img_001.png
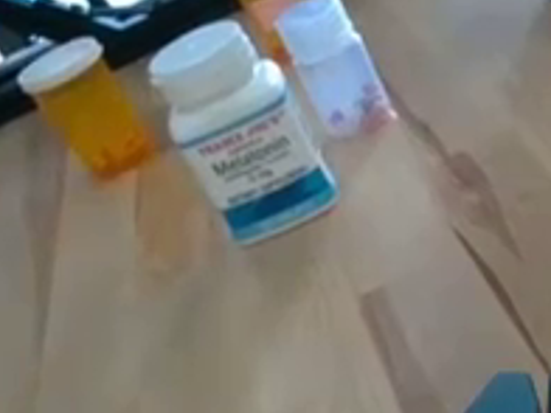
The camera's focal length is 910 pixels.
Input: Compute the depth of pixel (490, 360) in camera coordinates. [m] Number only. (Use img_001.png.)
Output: 0.272
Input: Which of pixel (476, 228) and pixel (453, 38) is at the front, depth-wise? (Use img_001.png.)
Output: pixel (476, 228)
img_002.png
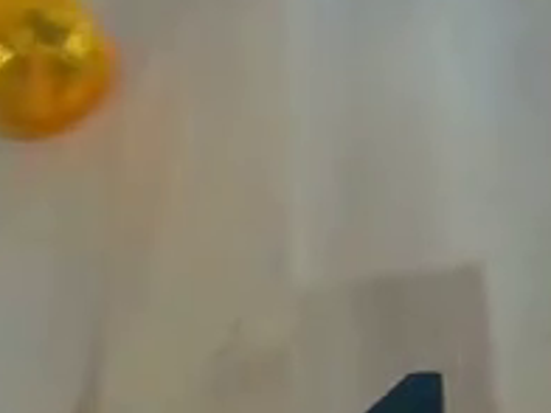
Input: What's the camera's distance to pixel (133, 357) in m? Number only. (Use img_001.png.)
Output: 0.372
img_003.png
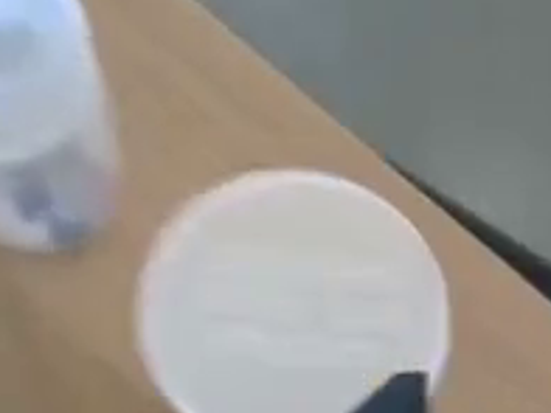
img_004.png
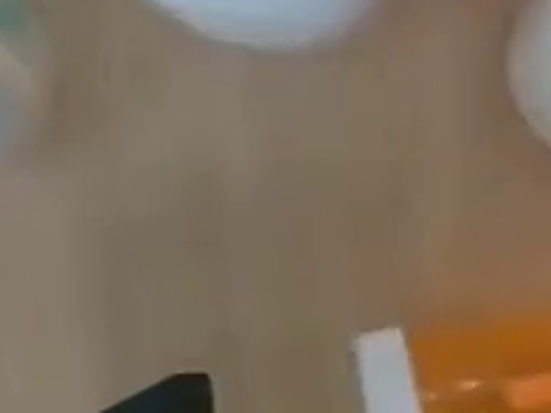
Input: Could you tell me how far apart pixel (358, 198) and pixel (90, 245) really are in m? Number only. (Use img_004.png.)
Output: 0.045
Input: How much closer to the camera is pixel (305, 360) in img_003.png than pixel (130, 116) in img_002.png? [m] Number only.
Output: 0.111
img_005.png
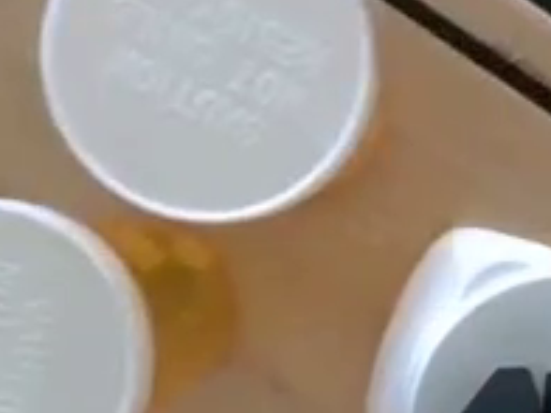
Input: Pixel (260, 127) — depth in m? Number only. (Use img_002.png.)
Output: 0.233
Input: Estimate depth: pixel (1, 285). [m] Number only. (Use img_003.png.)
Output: 0.206
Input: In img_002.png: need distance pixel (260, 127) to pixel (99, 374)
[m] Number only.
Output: 0.069
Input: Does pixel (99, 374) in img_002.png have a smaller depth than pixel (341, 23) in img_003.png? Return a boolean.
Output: True
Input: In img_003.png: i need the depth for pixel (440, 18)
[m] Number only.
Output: 1.472
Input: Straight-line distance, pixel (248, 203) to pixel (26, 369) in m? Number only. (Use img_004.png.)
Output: 0.048
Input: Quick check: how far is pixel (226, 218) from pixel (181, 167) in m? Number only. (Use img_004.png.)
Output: 0.011
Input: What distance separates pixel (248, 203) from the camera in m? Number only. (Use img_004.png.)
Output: 0.160
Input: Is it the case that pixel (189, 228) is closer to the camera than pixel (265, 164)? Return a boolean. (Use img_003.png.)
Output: True
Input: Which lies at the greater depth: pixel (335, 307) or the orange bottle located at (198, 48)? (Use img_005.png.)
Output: pixel (335, 307)
